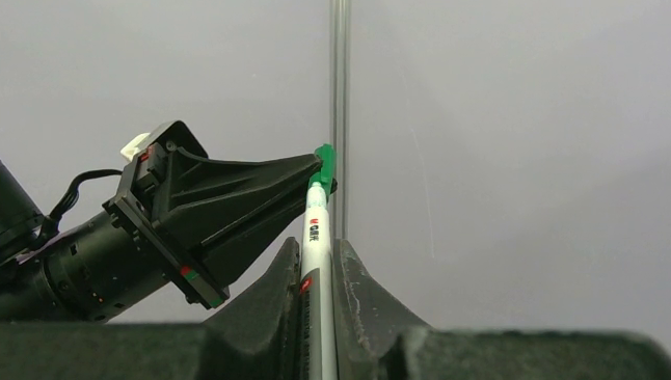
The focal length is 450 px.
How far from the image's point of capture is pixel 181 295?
75.0cm

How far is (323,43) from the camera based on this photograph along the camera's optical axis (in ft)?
3.057

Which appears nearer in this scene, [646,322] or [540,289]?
[646,322]

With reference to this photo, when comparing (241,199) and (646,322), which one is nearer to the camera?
(241,199)

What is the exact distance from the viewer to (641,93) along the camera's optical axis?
0.624 meters

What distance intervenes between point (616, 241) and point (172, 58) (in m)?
0.734

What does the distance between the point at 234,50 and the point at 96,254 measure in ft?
2.030

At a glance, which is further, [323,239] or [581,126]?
[581,126]

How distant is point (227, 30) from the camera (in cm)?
77.8

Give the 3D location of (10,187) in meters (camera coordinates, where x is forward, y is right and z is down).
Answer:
(0.250, -0.187, -0.002)

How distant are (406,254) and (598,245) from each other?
349 millimetres

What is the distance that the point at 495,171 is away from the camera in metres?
0.776

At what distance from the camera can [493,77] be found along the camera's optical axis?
758mm

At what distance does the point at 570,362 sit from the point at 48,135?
697 millimetres

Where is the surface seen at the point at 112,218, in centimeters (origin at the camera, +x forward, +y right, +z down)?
(22.8, -11.6, 1.5)

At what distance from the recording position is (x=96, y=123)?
633 millimetres

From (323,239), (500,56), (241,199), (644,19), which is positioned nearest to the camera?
(323,239)

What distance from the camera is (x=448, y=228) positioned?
85.0 centimetres

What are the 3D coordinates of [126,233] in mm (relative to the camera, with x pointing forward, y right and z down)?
(239, -114, 23)

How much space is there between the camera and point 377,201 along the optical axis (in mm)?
953

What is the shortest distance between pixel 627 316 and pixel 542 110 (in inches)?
13.06

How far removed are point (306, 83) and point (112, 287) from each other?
2.368 feet

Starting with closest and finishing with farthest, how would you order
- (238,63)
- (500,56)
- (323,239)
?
(323,239) → (500,56) → (238,63)
